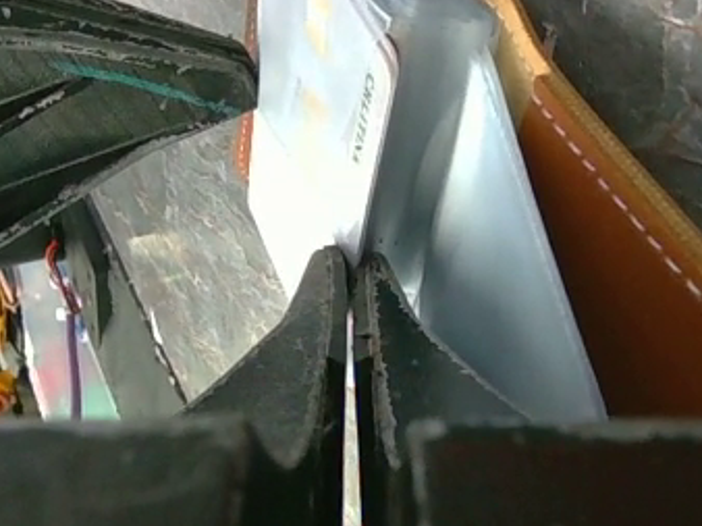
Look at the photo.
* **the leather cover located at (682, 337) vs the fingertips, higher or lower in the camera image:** Lower.
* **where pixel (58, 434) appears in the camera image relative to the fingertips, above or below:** Below.
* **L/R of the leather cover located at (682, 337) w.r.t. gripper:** Right.
